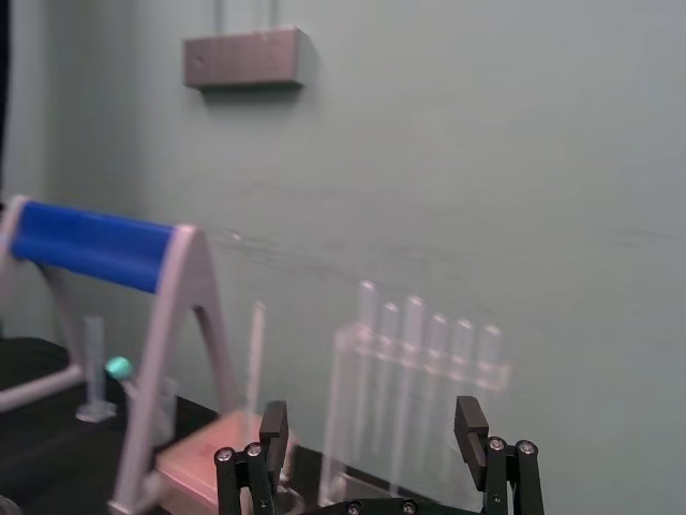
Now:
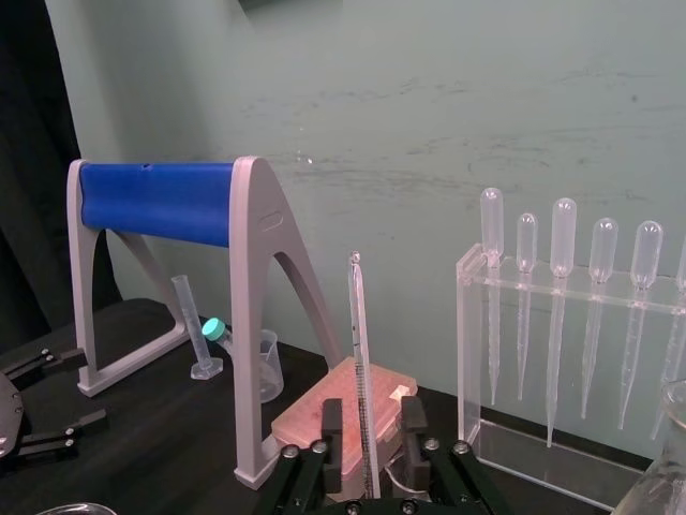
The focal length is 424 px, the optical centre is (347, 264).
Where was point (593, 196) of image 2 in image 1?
[457, 304]
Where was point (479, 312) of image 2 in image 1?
[351, 377]
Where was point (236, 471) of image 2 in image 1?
[112, 504]
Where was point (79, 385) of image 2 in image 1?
out of view
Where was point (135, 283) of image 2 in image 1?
[21, 325]
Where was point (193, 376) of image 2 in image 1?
[81, 417]
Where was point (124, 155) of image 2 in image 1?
[48, 194]
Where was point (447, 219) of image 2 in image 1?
[346, 305]
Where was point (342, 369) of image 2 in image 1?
[232, 418]
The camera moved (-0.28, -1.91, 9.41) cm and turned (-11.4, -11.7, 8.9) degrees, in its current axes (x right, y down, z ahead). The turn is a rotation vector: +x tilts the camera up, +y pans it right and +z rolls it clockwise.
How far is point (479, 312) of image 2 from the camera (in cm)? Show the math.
In image 1: (351, 377)
Lens distortion: small
Without the rotation = (351, 377) rotated by (11.4, 11.7, -8.9) degrees = (448, 283)
Disparity in x = 448 - 479 = -31 px
Pixels from centre = 448 - 347 = 101 px
Depth = (focal length * move right - pixels from centre * move ahead) / disparity = (424 * (-0.28) - 101 * 9.41) / (-31) = (-118.72 - 950.41) / (-31) = -1069.13 / (-31) = 34.5 cm
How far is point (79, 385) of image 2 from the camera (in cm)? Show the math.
In image 1: out of view, so can't triangulate
Estimated depth ~ 52.8 cm
